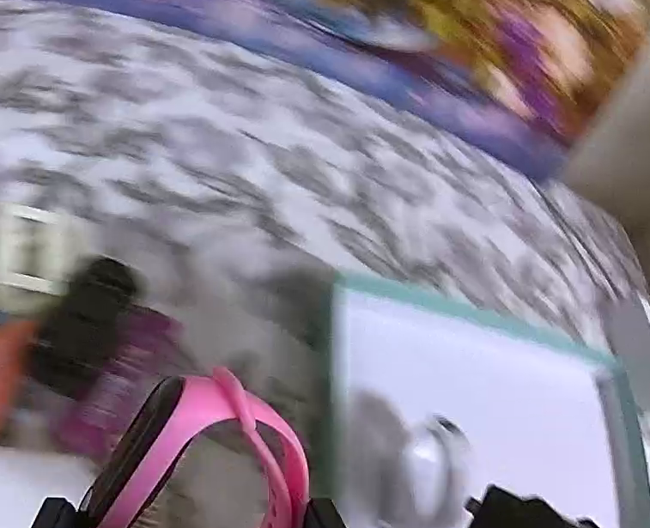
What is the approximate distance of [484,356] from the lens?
1.158ft

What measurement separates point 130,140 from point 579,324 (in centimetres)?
40.1

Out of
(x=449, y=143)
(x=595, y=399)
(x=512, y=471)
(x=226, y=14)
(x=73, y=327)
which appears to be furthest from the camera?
(x=449, y=143)

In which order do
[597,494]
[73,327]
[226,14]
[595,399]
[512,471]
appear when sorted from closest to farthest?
[73,327] < [512,471] < [597,494] < [595,399] < [226,14]

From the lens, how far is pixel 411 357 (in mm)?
319

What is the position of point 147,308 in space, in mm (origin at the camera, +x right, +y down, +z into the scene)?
(-88, 21, 253)

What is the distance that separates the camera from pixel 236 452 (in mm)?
238

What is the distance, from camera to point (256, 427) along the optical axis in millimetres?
103

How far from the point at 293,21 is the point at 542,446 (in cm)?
39.4

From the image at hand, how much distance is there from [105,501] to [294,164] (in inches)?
12.27

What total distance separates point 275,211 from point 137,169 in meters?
0.09

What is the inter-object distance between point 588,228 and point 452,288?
30.5cm

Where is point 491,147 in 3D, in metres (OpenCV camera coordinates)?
(0.179, -0.126, 0.532)

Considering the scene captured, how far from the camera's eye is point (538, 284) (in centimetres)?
44.4

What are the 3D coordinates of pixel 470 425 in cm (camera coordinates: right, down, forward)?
(9.4, 9.5, 31.3)

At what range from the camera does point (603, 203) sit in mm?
668

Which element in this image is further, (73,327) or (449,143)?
(449,143)

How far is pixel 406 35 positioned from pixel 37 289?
38.9 cm

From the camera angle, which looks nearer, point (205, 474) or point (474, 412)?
point (205, 474)

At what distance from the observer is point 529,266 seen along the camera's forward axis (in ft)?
1.48

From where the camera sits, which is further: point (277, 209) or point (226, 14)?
point (226, 14)

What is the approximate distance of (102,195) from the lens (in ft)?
0.95

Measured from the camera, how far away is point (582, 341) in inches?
17.23
